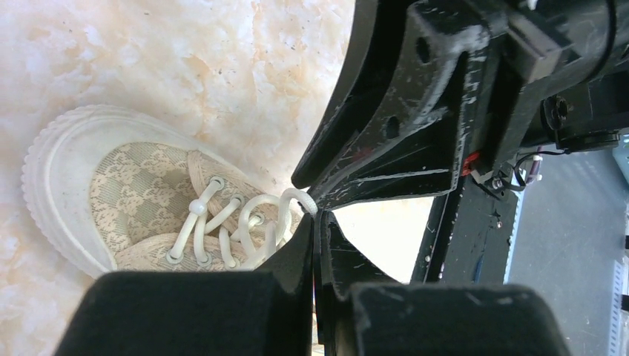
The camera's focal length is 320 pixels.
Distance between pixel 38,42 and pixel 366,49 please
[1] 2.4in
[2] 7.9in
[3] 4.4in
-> [2] 7.9in
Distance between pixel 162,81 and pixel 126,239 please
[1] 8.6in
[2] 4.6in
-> [2] 4.6in
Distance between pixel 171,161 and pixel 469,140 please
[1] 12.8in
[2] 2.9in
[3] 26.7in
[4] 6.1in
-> [4] 6.1in
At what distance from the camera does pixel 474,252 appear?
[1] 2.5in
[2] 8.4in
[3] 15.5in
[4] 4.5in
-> [3] 15.5in
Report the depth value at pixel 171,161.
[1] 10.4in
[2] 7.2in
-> [2] 7.2in
